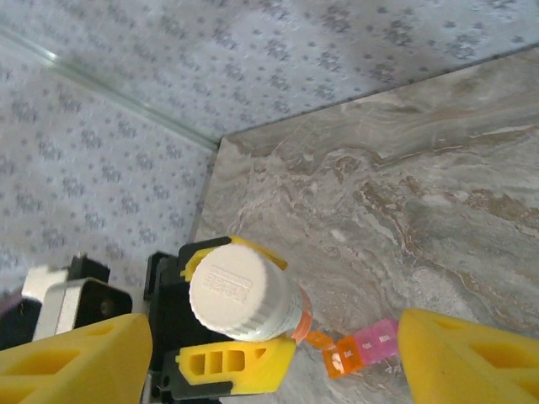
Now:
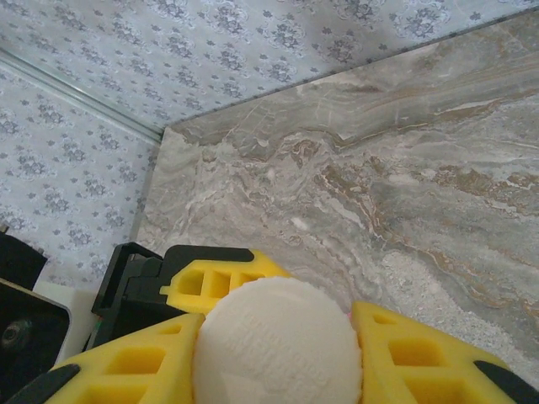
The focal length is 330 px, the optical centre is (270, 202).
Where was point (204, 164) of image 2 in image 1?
[255, 174]
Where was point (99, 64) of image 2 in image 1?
[167, 87]
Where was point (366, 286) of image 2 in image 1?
[396, 299]
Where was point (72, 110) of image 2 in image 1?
[144, 125]
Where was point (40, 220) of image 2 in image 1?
[117, 221]
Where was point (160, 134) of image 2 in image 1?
[217, 143]
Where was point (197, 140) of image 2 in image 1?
[249, 152]
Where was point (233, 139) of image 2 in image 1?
[282, 152]
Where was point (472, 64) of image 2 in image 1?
[513, 87]
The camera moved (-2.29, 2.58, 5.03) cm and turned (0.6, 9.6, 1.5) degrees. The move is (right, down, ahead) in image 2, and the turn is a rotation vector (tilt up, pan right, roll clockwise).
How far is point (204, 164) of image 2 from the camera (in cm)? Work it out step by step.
Same point in image 1: (255, 174)
Lens distortion: small
Without the rotation = (255, 174) rotated by (-0.6, -9.6, -1.5) degrees = (198, 178)
Parallax in y = 178 - 164 = 14 px
Pixels from centre = 178 - 202 = -24 px
Depth = (focal length * move down - pixels from centre * move ahead) / parallax = (330 * 2.58 - (-24) * 5.03) / 14 = (851.4 - (-120.72)) / 14 = 972.12 / 14 = 69.4 cm
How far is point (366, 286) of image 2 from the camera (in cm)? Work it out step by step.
Same point in image 1: (396, 299)
Lens distortion: small
Without the rotation = (396, 299) rotated by (-0.6, -9.6, -1.5) degrees = (339, 296)
Parallax in x = 339 - 366 = -27 px
Pixels from centre = 339 - 270 = 69 px
Depth = (focal length * move right - pixels from centre * move ahead) / parallax = (330 * (-2.29) - 69 * 5.03) / (-27) = (-755.7 - 347.07) / (-27) = -1102.77 / (-27) = 40.8 cm
